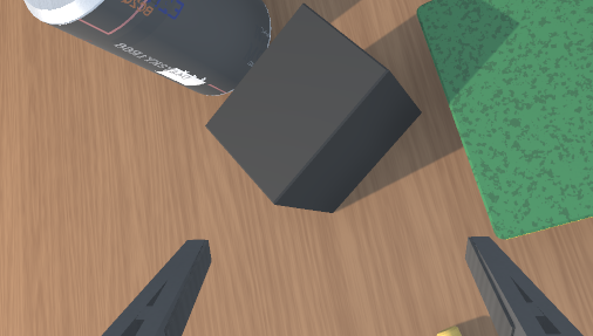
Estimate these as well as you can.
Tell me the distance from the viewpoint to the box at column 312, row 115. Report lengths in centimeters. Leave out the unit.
17.7
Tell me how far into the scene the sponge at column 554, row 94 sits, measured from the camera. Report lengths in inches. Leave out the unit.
6.3
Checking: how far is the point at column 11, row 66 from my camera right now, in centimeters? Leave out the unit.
39.7
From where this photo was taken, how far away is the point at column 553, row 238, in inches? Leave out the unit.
7.2
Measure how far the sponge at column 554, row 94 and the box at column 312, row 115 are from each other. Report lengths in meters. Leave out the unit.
0.095
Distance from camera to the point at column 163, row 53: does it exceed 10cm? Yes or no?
yes
